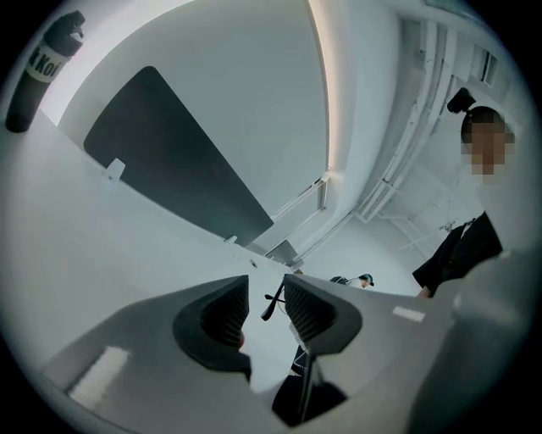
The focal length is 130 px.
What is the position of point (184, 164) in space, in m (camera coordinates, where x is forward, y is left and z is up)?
(0.298, 0.235, 0.142)

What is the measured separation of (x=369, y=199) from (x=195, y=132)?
8.951 ft

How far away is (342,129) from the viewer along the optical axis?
2.312 ft

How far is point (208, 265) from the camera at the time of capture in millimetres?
396

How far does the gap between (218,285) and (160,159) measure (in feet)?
1.15

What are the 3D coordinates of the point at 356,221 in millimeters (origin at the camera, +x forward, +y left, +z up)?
(2545, -1926, -115)

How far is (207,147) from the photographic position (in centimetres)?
30.5

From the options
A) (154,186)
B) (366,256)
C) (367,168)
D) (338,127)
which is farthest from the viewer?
(366,256)

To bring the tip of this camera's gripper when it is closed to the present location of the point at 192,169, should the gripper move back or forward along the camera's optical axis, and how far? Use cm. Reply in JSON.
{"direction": "forward", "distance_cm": 21.1}

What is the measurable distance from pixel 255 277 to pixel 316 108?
1.01m

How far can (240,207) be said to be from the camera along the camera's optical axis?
0.53 m

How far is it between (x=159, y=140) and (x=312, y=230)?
1907mm

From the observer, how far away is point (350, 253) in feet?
7.76

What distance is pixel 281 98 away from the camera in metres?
0.45

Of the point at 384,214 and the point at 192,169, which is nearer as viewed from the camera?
the point at 192,169

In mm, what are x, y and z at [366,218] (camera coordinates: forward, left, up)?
(2422, -2114, -38)

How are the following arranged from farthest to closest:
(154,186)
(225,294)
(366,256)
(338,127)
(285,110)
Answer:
1. (366,256)
2. (338,127)
3. (285,110)
4. (154,186)
5. (225,294)

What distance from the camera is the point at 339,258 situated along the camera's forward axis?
7.888ft

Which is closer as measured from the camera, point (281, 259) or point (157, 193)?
point (157, 193)

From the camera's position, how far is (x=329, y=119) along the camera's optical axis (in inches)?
26.70

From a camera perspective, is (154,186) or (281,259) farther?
(281,259)

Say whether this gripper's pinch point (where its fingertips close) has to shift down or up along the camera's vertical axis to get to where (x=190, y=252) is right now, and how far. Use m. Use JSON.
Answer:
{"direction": "down", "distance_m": 0.058}

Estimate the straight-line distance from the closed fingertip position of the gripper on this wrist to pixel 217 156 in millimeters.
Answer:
361

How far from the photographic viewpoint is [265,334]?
13.12 inches

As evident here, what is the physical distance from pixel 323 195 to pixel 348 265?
178.0cm

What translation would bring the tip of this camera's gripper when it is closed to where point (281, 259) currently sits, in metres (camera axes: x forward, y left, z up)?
(1.315, -0.126, -0.446)

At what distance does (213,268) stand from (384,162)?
7.341ft
